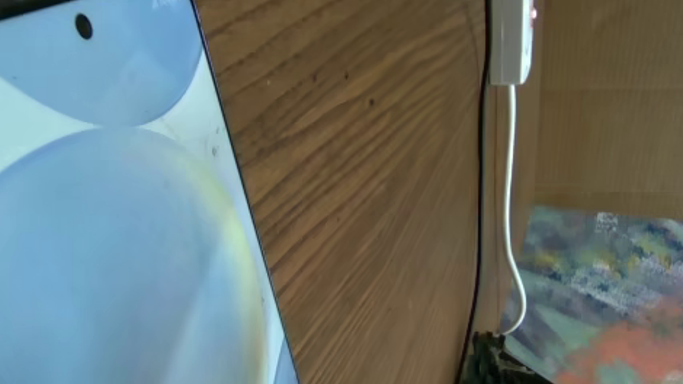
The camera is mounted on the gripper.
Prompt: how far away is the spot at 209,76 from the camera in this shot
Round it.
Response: 11 centimetres

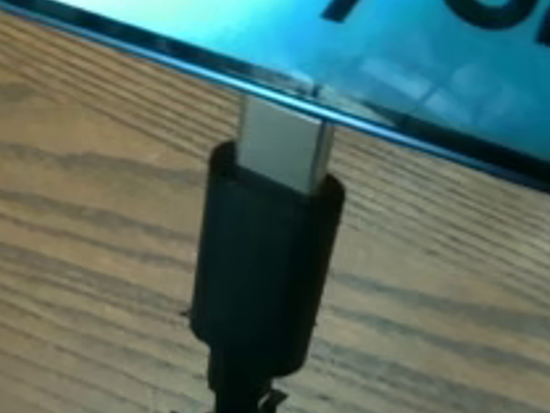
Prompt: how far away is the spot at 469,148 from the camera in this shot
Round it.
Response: 6 centimetres

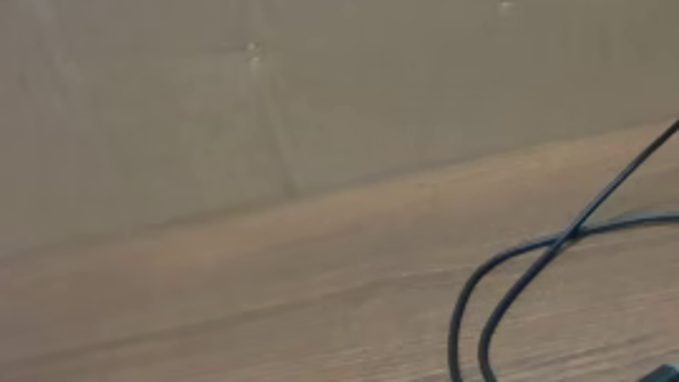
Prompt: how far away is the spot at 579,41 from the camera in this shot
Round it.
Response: 58 centimetres

